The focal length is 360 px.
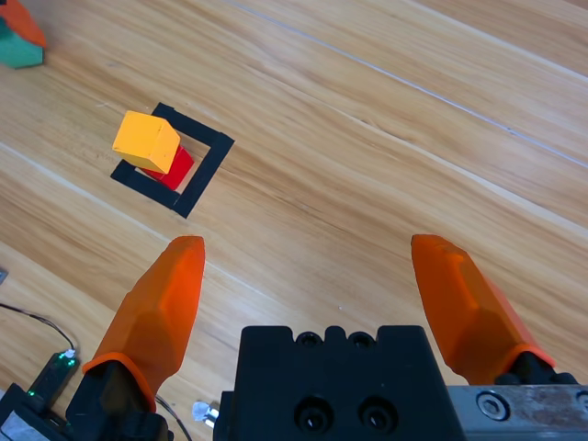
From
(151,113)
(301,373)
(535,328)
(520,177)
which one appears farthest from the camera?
(151,113)

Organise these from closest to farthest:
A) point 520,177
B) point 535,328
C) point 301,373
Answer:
point 301,373, point 535,328, point 520,177

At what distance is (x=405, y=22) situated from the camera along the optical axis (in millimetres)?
421

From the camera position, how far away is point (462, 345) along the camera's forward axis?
108 mm

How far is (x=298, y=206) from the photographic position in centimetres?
38.5

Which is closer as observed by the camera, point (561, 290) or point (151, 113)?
point (561, 290)

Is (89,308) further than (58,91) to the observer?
No

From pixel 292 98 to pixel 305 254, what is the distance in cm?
17.8

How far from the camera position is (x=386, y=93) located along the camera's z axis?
40.5cm

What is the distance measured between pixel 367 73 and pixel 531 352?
1.258 ft

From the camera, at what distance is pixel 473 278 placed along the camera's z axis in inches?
4.36

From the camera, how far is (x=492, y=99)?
39.9 centimetres

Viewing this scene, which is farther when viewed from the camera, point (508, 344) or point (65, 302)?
point (65, 302)

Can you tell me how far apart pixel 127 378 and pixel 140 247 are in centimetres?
32.0

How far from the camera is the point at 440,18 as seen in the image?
1.381 ft

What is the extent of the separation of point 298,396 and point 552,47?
511 mm

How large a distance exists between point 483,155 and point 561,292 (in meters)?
0.160

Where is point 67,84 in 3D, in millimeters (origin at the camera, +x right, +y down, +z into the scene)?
(-268, -170, 422)

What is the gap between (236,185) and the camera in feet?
1.284

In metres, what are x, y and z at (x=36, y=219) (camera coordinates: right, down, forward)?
(-0.283, -0.010, 0.391)

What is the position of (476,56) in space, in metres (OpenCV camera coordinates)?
(0.210, -0.197, 0.410)

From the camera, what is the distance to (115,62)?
1.395ft

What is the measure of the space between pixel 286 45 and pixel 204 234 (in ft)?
0.791
